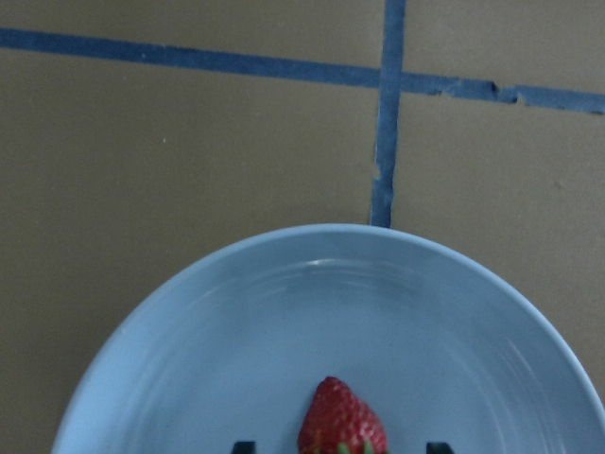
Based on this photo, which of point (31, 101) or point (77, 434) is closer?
point (77, 434)

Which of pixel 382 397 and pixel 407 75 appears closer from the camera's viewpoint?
pixel 382 397

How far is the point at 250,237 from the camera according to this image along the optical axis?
17.0cm

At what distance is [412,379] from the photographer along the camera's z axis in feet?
0.575

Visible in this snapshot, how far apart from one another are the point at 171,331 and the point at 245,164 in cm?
7.6

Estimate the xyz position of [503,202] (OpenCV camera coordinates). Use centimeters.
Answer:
(8.8, -1.0, 19.2)

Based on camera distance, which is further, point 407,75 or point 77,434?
point 407,75

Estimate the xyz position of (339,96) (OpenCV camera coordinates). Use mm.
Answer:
(16, -59, 198)

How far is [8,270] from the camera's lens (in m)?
0.181

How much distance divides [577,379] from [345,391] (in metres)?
0.087

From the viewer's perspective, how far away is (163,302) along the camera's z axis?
164 mm

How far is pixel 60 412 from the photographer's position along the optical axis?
17.3 cm

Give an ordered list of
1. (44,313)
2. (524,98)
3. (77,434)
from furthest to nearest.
(524,98)
(44,313)
(77,434)

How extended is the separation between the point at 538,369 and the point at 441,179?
0.280 ft

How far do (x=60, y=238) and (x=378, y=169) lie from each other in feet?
0.457

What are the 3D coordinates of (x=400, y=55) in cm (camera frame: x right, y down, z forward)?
(4.5, -7.9, 20.2)

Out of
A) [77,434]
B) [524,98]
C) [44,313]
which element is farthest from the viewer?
[524,98]

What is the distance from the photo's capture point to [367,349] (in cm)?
17.6

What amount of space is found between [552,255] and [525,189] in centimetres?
3.1

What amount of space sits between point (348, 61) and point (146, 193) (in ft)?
0.356

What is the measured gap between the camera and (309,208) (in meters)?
0.189

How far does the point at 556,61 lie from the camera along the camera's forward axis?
0.668 feet

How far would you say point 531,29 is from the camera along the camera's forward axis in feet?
0.676
